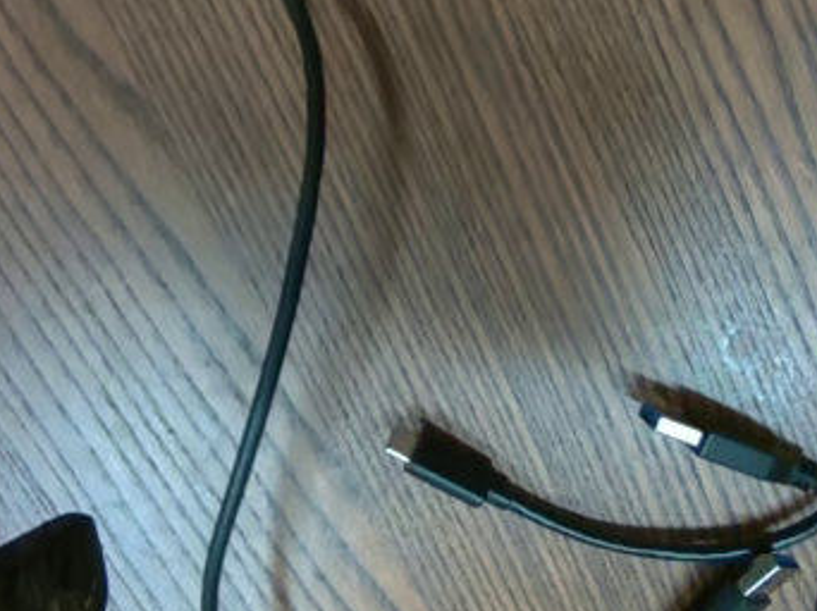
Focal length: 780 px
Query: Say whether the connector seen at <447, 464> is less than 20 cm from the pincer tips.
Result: yes
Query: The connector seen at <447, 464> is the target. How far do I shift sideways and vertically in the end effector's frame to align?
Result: 0.6 cm to the left; 5.7 cm down
